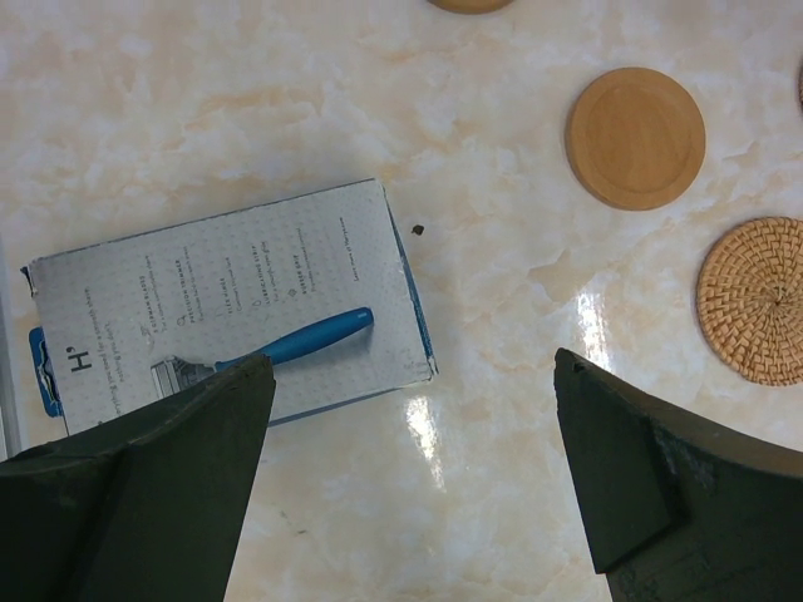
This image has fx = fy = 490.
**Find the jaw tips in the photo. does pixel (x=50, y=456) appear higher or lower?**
Lower.

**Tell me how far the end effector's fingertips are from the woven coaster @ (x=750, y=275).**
Approximately 27.3cm.

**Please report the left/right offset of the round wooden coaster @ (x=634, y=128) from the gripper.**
Right 13.9cm.

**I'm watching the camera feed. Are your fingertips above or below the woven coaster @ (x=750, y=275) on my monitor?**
Below.

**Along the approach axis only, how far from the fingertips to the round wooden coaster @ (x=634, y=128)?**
Approximately 20.0cm.

